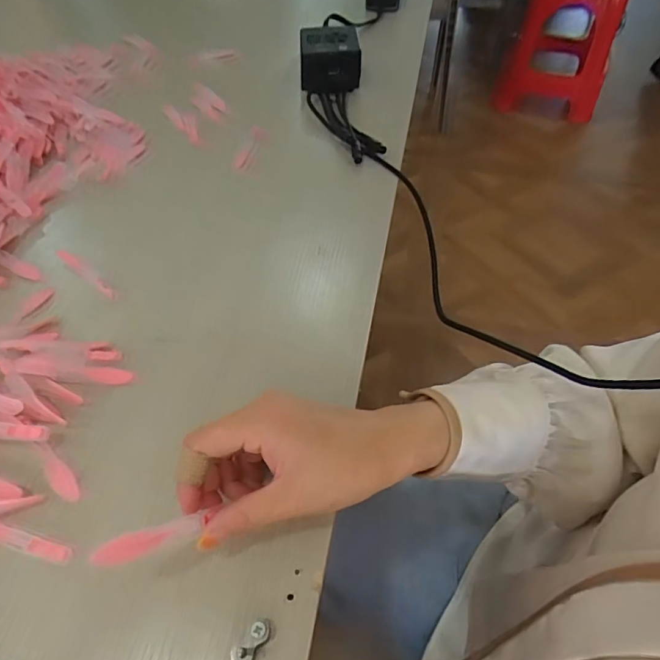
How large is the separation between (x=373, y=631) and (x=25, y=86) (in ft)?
2.38

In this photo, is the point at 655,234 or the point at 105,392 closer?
the point at 105,392

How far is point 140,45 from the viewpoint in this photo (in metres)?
0.72

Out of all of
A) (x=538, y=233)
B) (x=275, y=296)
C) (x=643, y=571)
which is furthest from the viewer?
(x=538, y=233)

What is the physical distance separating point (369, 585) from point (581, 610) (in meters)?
0.24

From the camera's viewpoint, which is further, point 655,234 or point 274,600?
point 655,234

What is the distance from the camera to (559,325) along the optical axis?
52.00 inches

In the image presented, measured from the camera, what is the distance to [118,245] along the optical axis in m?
0.56

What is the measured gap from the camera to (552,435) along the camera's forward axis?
0.32 metres

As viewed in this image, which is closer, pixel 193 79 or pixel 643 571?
pixel 643 571

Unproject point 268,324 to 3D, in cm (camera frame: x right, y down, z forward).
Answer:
(-9.0, -0.8, 68.4)

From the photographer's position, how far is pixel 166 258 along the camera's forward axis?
0.60 meters

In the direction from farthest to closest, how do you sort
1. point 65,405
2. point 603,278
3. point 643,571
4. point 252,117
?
point 603,278
point 252,117
point 65,405
point 643,571

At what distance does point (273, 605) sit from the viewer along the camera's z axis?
0.860 ft

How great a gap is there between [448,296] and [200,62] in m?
0.89

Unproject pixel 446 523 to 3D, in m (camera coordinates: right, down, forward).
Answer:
(0.111, 0.186, 0.465)

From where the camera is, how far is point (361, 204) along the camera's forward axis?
1.848ft

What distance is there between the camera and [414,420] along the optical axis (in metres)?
0.30

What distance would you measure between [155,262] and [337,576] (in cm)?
41.9

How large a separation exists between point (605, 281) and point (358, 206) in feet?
3.69

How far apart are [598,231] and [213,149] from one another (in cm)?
139.8

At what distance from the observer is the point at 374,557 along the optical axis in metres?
0.45

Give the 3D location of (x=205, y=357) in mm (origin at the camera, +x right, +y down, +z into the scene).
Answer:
(-180, 40, 673)
